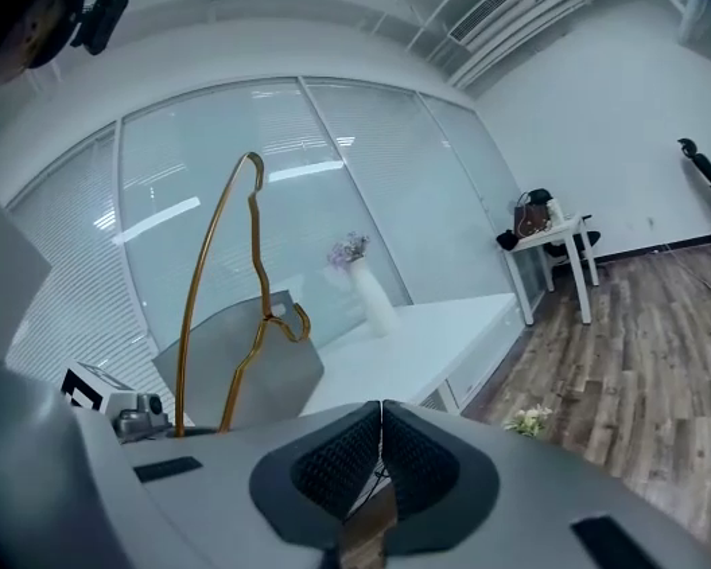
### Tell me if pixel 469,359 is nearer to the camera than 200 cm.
Yep.

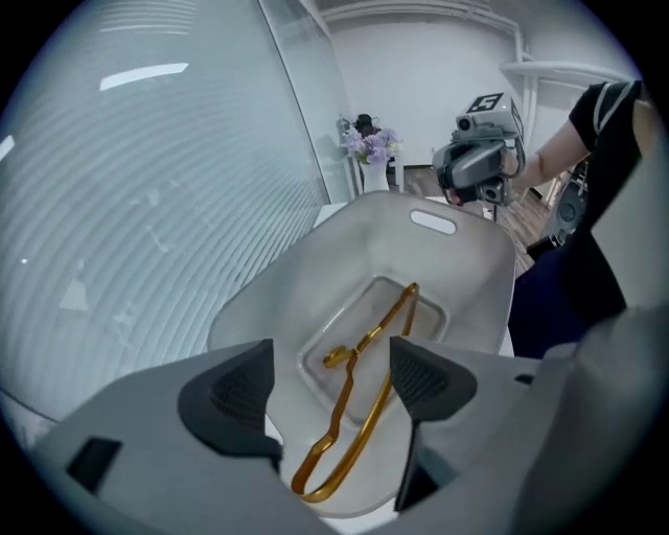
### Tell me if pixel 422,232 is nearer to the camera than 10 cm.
Nope.

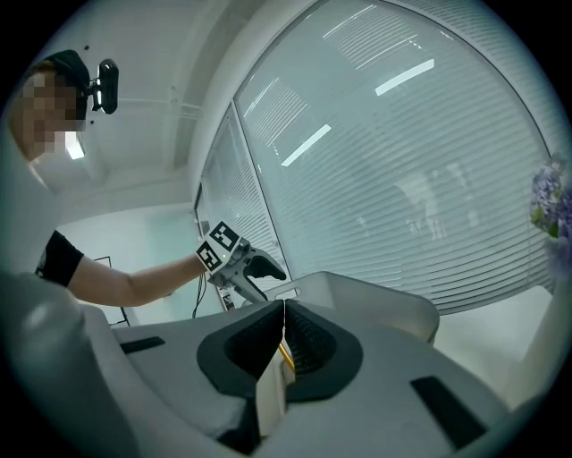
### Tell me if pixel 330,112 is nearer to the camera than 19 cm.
Nope.

